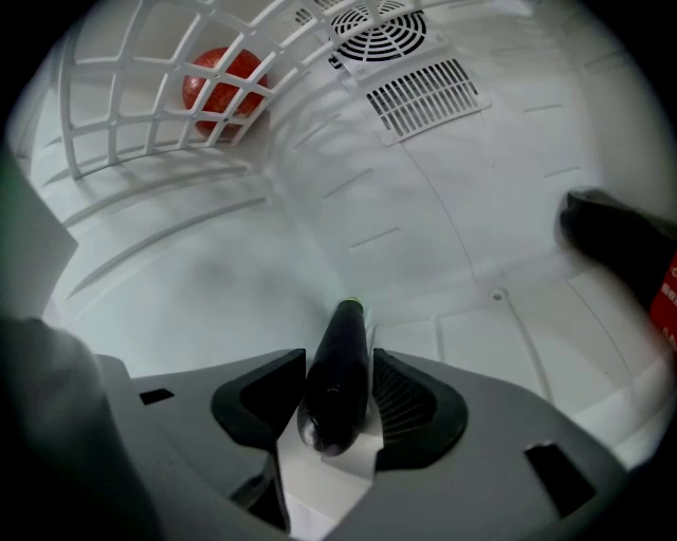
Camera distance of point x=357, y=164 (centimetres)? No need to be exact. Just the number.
12
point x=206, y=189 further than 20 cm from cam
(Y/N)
N
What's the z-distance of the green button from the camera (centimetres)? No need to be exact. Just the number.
green button not found
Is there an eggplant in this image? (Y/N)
Y
